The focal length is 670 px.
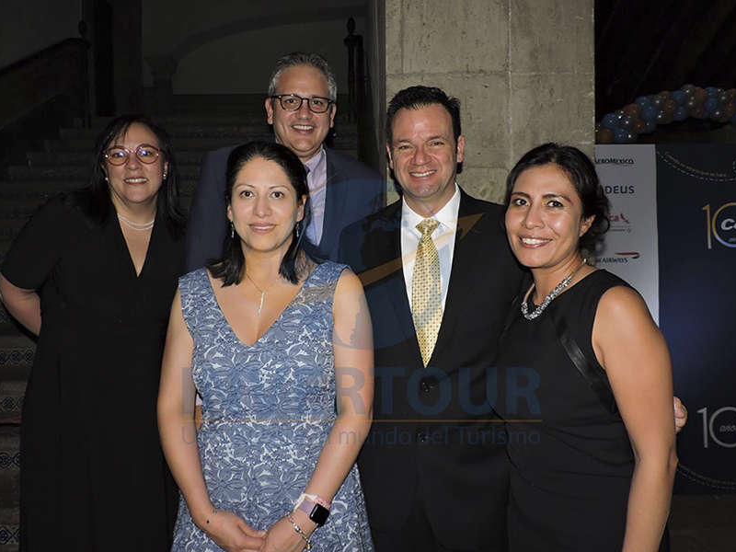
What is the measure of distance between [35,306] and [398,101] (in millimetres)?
1605

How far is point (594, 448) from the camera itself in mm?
1676

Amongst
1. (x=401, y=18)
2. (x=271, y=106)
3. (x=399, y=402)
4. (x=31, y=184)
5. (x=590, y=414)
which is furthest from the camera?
(x=31, y=184)

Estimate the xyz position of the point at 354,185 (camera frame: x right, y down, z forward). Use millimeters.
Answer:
(-50, -338, 2492)

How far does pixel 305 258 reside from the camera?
6.46 ft

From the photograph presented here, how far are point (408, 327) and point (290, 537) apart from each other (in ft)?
2.18

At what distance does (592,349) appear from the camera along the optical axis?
65.1 inches

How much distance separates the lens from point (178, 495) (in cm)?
246

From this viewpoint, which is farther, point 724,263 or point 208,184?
point 724,263

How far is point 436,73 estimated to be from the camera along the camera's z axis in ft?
9.76

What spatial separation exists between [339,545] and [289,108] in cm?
150

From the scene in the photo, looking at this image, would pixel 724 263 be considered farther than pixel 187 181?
No

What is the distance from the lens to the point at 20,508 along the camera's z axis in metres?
2.37

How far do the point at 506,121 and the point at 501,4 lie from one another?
20.1 inches

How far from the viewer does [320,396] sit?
6.11 feet

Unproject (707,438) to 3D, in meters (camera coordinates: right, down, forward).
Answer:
(2.37, 1.13, 4.66)

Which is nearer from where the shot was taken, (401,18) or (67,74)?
(401,18)

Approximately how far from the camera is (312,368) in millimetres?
1825

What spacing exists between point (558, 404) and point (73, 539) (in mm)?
1753

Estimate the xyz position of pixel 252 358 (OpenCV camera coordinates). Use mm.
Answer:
(-315, 225, 1819)

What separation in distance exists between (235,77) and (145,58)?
1536 millimetres

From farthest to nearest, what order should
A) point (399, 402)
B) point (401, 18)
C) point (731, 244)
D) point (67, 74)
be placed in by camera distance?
point (67, 74)
point (731, 244)
point (401, 18)
point (399, 402)

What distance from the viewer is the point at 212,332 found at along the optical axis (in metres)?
1.84
